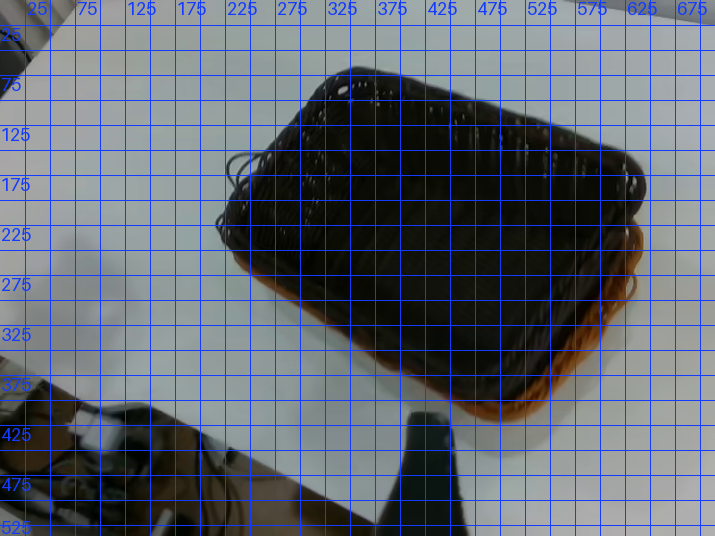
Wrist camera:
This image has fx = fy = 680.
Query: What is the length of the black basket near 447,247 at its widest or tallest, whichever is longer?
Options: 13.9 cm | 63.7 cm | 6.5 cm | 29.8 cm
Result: 29.8 cm
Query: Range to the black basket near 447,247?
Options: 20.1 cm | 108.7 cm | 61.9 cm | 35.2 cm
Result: 61.9 cm
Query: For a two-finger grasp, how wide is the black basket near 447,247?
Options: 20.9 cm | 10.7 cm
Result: 20.9 cm
